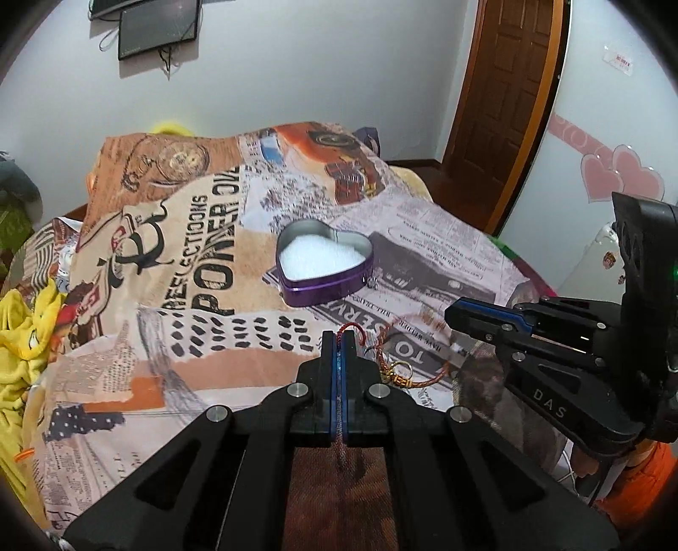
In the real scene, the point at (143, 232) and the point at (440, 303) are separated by 14 inches, point to point.
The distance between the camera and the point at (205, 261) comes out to 9 inches.
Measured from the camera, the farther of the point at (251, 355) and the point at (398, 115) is the point at (398, 115).
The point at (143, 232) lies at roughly 10 inches from the camera.
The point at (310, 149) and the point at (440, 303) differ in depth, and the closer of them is the point at (440, 303).
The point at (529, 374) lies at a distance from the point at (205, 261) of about 11 inches.
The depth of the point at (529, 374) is 3 inches.
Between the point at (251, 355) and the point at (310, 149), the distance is 23 inches.
